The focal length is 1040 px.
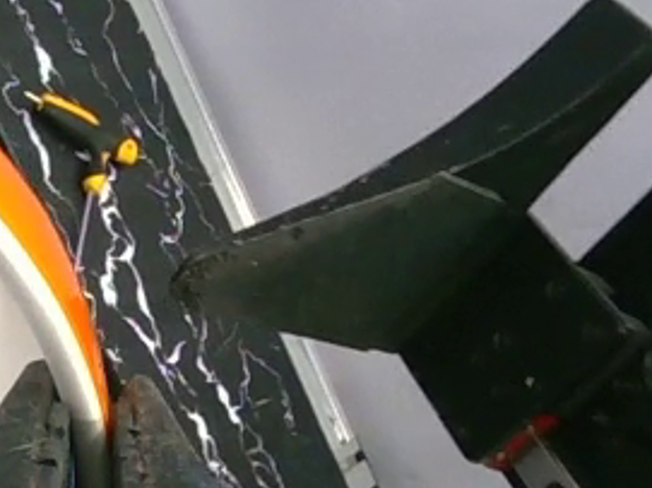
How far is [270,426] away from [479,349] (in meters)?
0.49

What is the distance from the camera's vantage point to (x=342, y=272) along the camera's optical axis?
0.811 feet

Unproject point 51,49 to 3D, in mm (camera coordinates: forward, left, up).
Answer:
(697, 188, 134)

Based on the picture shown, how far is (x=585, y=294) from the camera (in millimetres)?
252

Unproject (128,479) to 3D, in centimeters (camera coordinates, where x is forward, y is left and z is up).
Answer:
(9.9, 1.9, -2.3)

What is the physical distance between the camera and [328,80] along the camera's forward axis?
2.583 ft

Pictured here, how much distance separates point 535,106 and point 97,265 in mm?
453

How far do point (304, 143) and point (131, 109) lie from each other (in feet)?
0.47

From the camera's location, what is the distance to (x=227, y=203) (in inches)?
30.85

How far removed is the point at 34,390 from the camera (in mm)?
126

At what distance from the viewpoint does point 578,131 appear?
25.3 centimetres

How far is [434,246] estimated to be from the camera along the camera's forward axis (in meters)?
0.26

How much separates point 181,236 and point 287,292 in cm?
49.9

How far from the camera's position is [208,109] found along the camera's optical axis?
80.9cm

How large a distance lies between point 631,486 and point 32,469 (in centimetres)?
17.5

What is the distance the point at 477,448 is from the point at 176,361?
0.45 meters

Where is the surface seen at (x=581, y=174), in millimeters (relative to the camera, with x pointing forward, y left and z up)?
(709, -157, 44)

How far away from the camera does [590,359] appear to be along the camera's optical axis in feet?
0.82
